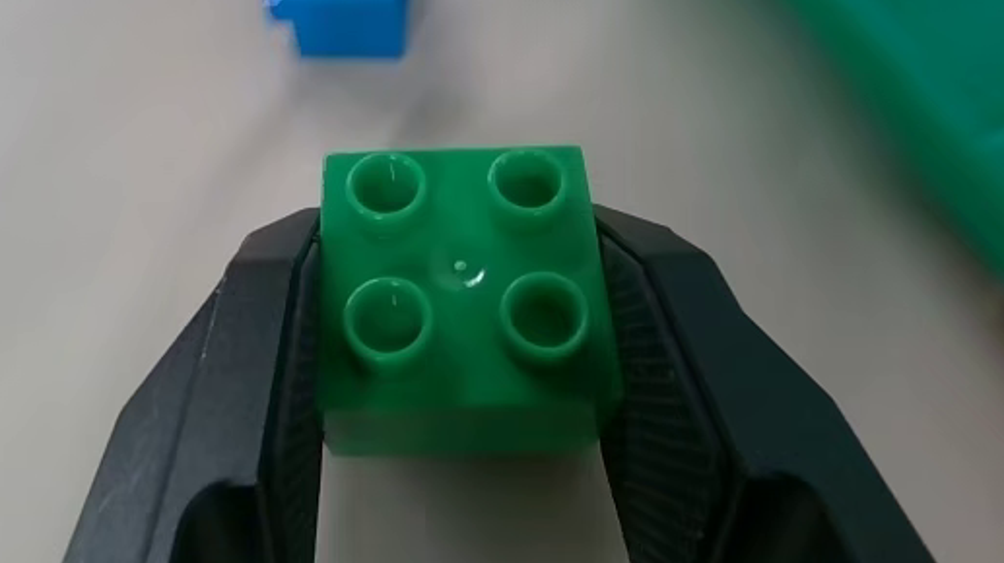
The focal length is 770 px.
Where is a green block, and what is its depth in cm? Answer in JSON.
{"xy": [465, 299], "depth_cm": 8.1}
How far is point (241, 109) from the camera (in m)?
0.135
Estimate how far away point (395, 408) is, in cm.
7.6
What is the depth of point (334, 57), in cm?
13.6
